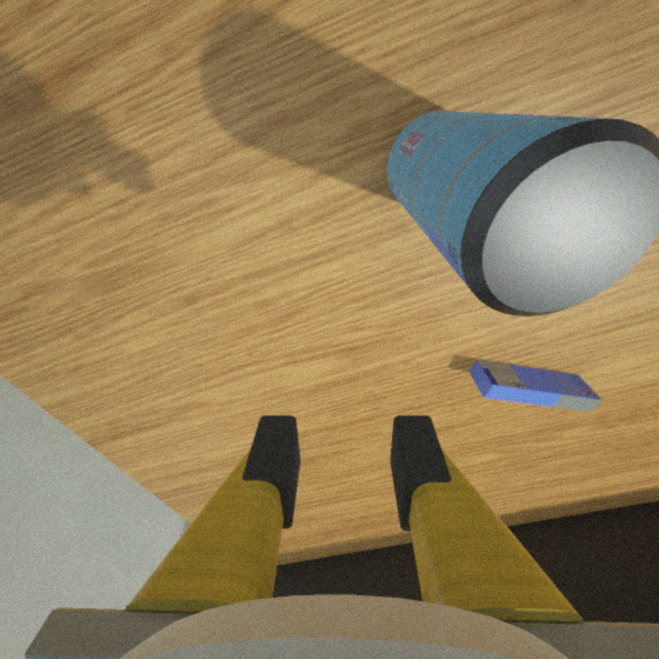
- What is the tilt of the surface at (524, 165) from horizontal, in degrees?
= 45
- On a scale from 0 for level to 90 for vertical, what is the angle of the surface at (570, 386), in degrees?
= 90
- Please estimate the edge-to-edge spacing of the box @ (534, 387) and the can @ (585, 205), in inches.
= 5.6
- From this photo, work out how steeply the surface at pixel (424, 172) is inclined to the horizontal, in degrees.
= 90
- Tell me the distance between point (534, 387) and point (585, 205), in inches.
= 9.0
